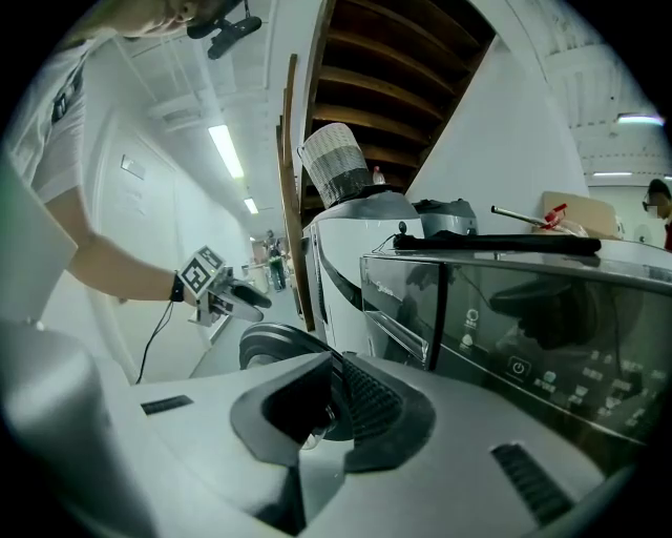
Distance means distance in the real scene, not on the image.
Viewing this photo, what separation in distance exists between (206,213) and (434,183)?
3079 millimetres

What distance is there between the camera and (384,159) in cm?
127.2

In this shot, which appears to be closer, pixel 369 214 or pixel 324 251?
pixel 369 214

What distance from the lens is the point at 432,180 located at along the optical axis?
138.3cm

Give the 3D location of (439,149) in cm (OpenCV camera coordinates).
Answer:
(102.8, -122.0, 117.5)

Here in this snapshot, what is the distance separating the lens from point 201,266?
24.6 cm

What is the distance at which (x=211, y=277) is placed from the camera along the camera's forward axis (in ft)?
0.825

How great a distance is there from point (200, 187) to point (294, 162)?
1.586 metres

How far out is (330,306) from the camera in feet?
2.624

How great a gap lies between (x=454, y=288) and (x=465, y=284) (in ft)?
0.045

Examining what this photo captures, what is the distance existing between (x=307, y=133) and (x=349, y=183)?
57.9 centimetres

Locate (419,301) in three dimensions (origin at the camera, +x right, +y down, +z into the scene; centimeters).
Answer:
(10.3, 3.5, 18.0)

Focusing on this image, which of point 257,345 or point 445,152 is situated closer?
point 257,345

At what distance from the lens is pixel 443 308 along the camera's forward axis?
147 mm

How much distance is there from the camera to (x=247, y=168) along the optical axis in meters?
2.279

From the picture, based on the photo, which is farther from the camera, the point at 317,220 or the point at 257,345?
the point at 317,220

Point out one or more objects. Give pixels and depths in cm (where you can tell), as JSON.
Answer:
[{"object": "control panel", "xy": [525, 357]}, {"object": "door", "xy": [276, 342], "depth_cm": 35.3}]

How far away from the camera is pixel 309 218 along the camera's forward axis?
1.646m
